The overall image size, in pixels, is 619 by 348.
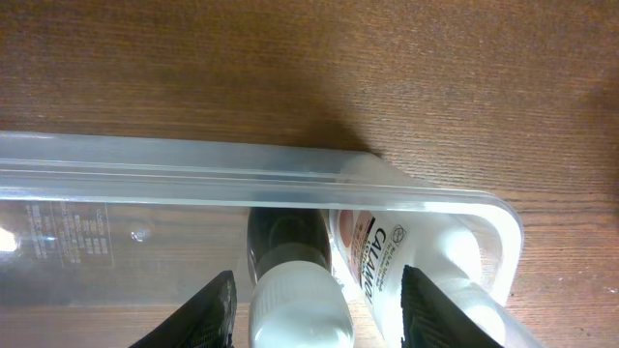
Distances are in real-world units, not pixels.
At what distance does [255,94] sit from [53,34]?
0.10m

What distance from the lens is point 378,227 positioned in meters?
0.13

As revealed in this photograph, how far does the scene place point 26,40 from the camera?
154 millimetres

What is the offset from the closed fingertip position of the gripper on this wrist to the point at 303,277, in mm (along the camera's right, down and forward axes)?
(-1, -4, -3)

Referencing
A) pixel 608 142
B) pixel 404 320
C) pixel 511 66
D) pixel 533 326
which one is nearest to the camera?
pixel 404 320

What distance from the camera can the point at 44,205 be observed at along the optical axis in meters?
0.18

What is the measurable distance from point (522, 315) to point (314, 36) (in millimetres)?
270

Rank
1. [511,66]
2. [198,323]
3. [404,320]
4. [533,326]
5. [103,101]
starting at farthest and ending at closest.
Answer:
1. [533,326]
2. [511,66]
3. [103,101]
4. [404,320]
5. [198,323]

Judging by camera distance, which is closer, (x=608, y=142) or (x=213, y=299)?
(x=213, y=299)

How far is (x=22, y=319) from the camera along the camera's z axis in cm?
19.9

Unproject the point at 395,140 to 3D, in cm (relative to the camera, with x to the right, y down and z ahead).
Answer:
(5.5, -2.0, 19.4)

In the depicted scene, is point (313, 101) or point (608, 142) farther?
point (608, 142)

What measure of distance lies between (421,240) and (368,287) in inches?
1.46

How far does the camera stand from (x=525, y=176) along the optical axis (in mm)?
214

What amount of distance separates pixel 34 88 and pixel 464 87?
0.24 metres

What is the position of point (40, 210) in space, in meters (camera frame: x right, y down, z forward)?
(-0.154, 0.022, 0.179)

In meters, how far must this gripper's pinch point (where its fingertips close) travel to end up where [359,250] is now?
0.05

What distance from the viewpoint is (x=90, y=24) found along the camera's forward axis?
0.509 feet

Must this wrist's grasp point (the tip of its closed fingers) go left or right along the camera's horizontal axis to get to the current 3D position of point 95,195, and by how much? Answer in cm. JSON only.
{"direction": "left", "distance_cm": 5.8}

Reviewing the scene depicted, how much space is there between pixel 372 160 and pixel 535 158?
0.393ft

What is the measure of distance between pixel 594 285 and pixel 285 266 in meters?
0.29

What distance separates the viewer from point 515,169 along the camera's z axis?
211 mm

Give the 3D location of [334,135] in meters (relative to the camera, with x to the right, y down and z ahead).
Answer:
(0.016, -0.022, 0.188)

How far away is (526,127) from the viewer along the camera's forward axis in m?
0.20

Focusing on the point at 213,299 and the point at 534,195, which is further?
the point at 534,195

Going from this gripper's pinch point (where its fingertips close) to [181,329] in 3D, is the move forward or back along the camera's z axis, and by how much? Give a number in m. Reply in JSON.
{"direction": "back", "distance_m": 0.034}

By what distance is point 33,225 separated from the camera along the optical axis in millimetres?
182
